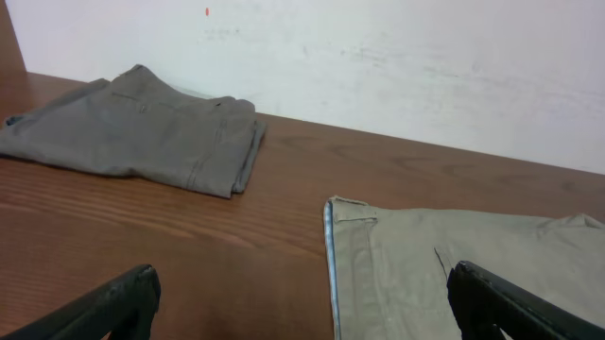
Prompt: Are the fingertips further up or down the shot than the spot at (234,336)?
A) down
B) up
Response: B

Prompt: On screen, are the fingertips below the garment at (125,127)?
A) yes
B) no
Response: A

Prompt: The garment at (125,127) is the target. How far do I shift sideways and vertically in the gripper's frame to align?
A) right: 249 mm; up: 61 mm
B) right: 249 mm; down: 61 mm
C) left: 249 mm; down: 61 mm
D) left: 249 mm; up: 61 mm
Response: C

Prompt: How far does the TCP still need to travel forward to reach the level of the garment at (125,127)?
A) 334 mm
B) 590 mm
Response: A

